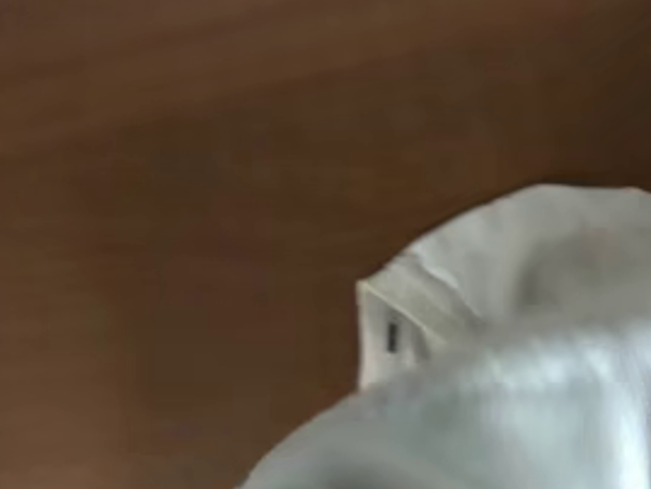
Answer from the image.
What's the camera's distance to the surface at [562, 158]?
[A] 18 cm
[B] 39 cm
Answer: [B]
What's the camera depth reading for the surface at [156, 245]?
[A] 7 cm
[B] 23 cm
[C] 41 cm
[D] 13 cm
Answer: [C]
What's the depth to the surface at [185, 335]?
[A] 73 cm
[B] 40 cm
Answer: [B]
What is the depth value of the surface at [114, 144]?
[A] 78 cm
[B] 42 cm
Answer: [B]
